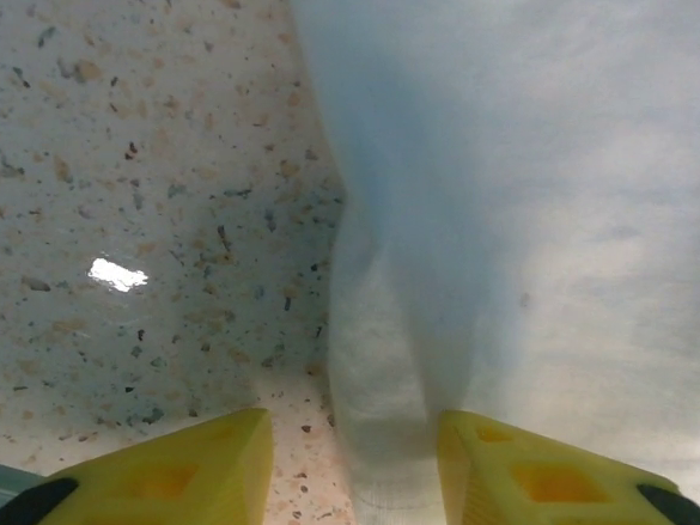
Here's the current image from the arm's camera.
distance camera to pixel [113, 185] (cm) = 8
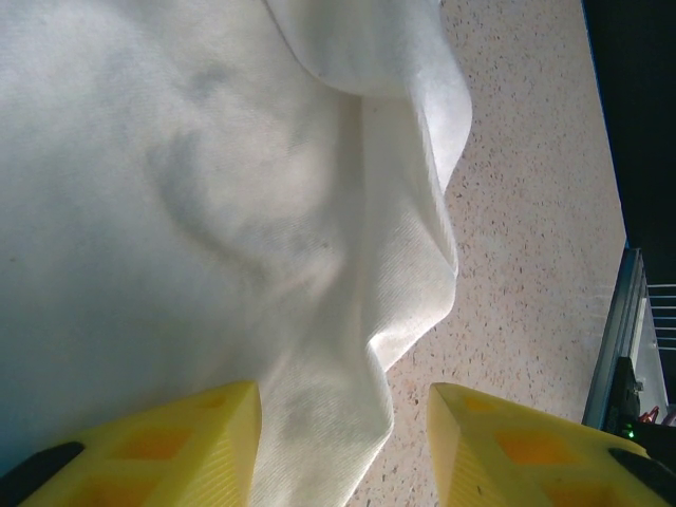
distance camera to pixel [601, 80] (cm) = 50
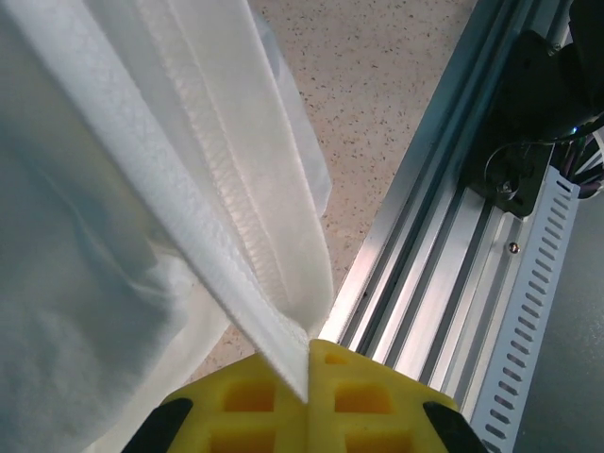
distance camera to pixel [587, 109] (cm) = 28
